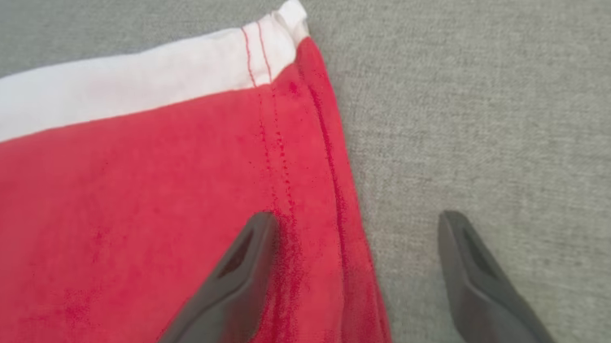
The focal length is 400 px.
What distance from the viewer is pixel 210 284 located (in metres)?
0.08

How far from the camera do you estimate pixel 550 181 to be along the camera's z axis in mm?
97

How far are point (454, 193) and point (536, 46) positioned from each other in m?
0.06

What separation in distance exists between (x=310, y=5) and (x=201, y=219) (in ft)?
0.30

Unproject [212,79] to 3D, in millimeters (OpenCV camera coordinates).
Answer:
(-33, -33, 151)

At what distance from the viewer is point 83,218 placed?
131mm

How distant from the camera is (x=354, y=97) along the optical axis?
127 millimetres

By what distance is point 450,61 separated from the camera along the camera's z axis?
0.409 ft

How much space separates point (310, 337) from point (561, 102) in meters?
0.09

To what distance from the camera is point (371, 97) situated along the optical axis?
0.408ft

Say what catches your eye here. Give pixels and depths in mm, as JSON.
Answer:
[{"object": "garment", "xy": [32, 226], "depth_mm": 134}]

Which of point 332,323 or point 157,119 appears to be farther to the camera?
point 157,119

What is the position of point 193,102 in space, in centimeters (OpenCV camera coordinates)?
(-3.9, -2.4, 14.8)

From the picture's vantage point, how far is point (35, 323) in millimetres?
115

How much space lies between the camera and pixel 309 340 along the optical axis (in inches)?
3.62

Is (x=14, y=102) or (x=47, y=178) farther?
(x=14, y=102)

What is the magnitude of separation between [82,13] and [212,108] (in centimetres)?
10.2

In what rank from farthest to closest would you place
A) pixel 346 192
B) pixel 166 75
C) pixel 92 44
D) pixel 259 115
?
1. pixel 92 44
2. pixel 166 75
3. pixel 259 115
4. pixel 346 192
